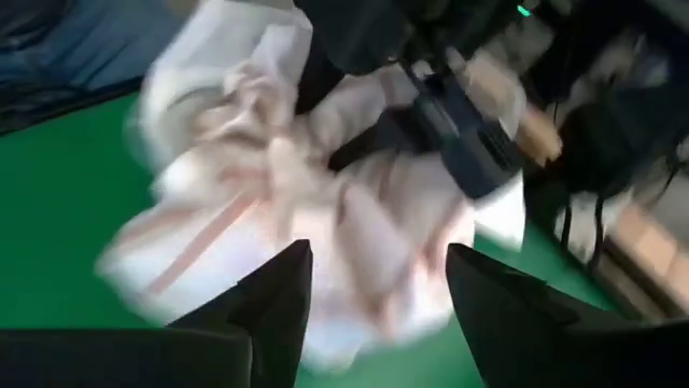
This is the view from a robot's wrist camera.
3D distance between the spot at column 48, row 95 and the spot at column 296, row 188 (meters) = 0.304
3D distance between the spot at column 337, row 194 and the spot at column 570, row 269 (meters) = 0.367
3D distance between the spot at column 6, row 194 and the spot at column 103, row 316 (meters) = 0.133
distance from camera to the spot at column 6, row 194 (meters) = 0.283
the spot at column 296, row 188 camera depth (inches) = 7.2
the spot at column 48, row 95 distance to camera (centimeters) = 32.3
